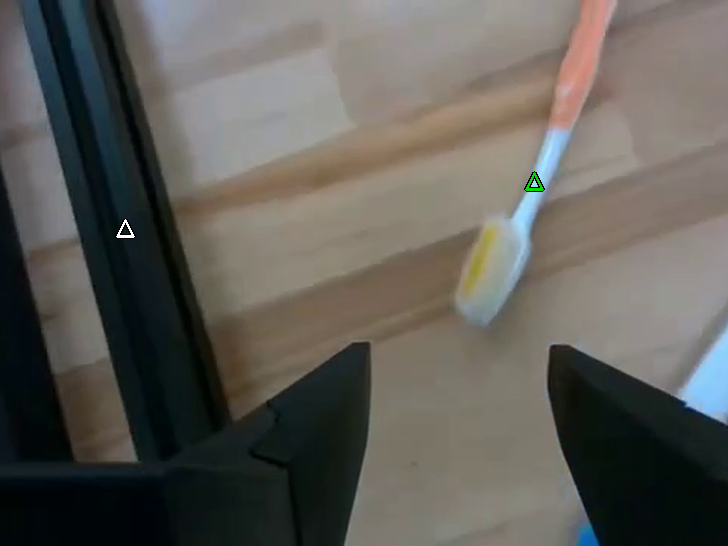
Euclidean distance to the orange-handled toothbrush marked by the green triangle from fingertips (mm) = 72
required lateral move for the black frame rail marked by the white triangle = left
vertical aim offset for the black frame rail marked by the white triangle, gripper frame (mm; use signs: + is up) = 19
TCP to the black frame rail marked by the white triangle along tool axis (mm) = 47
